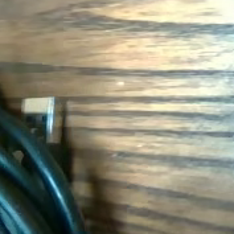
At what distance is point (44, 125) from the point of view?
12.5cm

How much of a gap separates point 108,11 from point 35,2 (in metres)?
0.03

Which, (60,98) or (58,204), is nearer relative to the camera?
(58,204)

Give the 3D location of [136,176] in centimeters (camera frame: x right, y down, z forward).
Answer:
(0.5, 1.6, 11.3)

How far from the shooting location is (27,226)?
9.2 cm

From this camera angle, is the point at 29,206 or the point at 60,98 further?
the point at 60,98

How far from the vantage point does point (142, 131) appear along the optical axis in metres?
0.11

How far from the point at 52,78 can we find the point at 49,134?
0.02 metres

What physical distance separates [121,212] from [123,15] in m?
0.05

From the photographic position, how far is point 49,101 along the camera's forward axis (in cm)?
12.5

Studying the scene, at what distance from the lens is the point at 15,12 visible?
0.13 meters

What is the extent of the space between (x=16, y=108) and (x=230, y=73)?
0.07 meters

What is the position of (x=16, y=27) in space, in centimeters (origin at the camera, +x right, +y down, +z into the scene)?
(-3.0, -2.7, 13.1)

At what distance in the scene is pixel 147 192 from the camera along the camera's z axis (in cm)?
11.1

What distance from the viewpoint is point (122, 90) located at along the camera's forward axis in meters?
0.11

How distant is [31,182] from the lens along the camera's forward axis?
0.10m

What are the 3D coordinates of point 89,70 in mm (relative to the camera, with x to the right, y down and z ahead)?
(-7, -13, 118)

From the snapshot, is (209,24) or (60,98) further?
(60,98)

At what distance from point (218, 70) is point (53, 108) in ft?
0.16

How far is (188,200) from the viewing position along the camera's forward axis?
0.10 m

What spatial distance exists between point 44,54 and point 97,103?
23 millimetres
